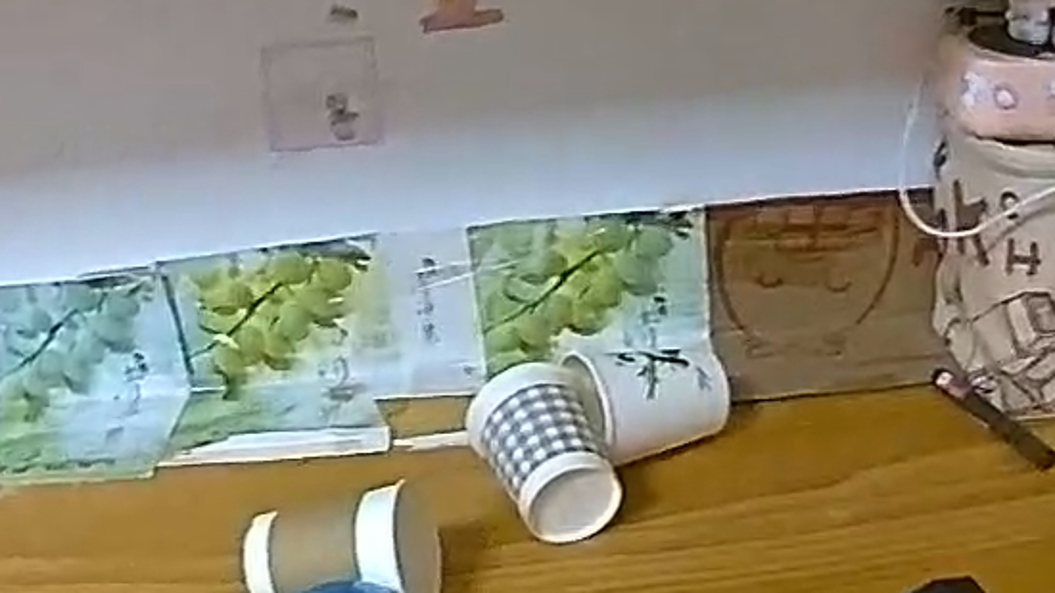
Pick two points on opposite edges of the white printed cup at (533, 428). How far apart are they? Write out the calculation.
Real span ≈ 10.3 cm
Opposite edges: (500, 374), (597, 531)
Span in pixels = √((597 - 500)² + (531 - 374)²) = 185 px
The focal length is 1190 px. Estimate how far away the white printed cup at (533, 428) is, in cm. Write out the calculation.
Distance = focal length × real span / span in pixels = 1190 × 10.3 / 185 = 66.3 cm
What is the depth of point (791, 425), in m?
0.697
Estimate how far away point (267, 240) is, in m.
0.800
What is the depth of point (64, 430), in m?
0.815
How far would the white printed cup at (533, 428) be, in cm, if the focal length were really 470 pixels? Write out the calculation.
Distance = focal length × real span / span in pixels = 470 × 10.3 / 185 = 26.2 cm
